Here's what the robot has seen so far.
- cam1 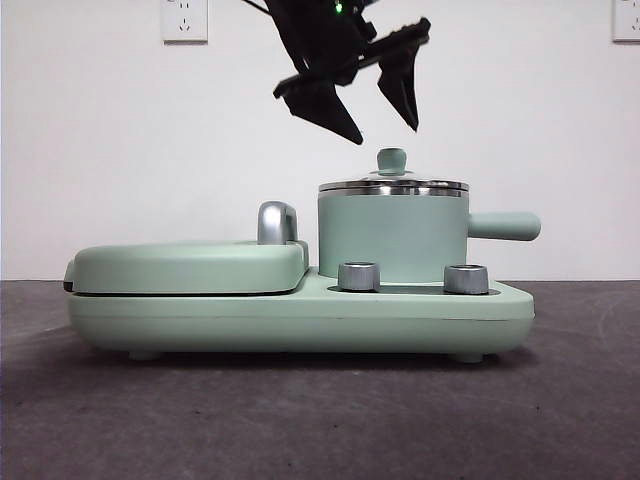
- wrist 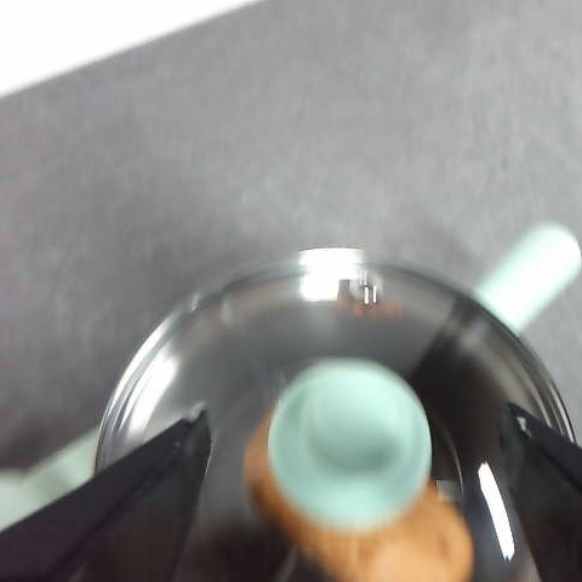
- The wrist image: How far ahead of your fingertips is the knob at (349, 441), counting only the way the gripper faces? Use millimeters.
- around 16 millimeters
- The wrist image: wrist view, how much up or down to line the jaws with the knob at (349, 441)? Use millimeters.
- down by 16 millimeters
